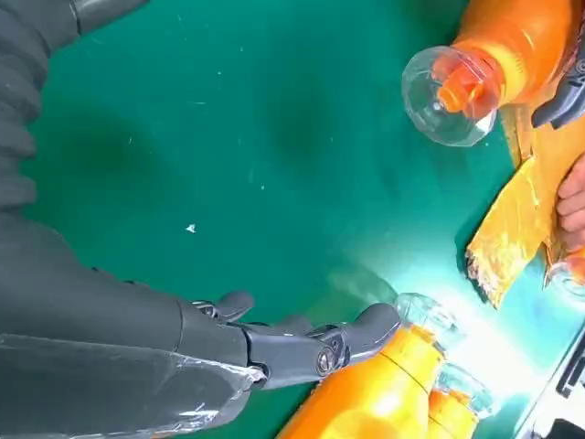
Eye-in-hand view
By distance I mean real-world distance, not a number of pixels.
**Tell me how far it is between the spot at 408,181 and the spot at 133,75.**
I'd say 19.9 cm.

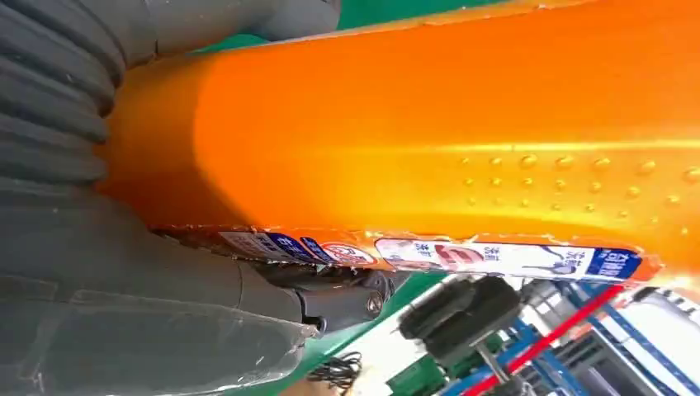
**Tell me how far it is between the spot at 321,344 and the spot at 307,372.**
I'd say 9.8 cm.

